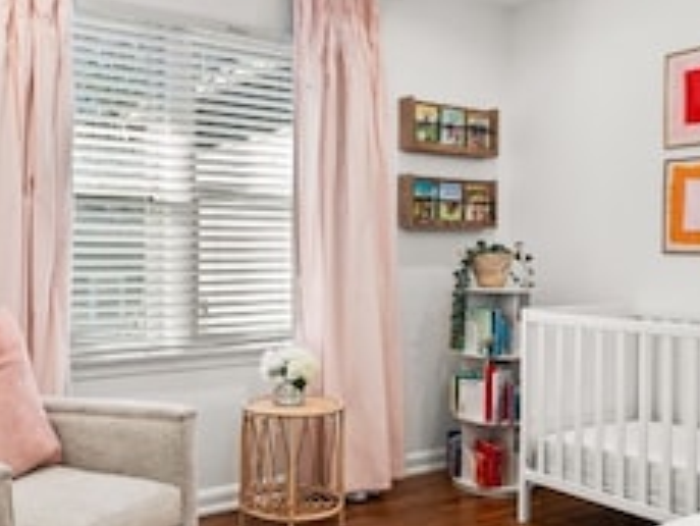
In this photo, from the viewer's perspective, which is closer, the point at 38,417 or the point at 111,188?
the point at 38,417

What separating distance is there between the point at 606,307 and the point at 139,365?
6.76 ft

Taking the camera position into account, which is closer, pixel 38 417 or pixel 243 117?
pixel 38 417

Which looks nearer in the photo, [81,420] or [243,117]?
[81,420]

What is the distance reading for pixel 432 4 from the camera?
4.18m

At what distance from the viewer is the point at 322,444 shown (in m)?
3.62

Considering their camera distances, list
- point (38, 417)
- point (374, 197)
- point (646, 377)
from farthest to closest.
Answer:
point (374, 197) > point (646, 377) > point (38, 417)

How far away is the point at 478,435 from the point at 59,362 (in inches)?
75.3

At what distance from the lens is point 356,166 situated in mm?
3770

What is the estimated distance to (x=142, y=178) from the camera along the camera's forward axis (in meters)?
3.33

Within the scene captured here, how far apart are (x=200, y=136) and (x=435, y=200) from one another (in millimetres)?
1227

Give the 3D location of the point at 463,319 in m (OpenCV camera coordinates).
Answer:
(0.50, 0.25, 3.92)

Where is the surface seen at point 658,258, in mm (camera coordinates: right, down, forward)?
(1328, -21, 3823)

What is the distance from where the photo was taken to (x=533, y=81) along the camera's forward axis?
14.3ft

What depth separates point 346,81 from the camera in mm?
3757

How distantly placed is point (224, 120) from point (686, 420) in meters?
2.08

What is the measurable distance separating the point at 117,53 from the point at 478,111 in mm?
1859

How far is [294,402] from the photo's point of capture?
3336 mm

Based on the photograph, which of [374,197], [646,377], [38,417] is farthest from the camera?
[374,197]

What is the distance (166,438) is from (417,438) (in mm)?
2016

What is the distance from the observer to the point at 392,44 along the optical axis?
4.03m

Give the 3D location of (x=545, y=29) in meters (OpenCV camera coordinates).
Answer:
(0.96, -1.16, 4.32)

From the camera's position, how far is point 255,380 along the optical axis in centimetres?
364
